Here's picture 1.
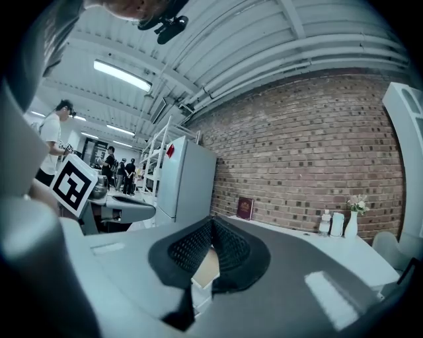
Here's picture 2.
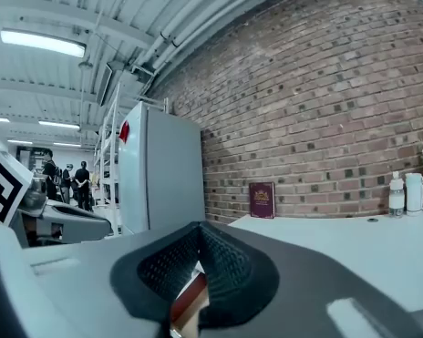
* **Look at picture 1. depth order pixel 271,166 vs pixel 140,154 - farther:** pixel 140,154
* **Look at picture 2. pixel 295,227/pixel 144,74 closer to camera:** pixel 295,227
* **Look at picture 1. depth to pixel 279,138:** 894 millimeters
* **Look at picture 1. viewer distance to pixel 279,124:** 904 millimeters
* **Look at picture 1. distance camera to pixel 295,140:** 773 millimeters
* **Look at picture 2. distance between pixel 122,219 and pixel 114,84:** 2274 millimeters
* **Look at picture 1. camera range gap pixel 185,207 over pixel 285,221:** 293 millimeters
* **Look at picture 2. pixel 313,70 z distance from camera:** 610 millimeters
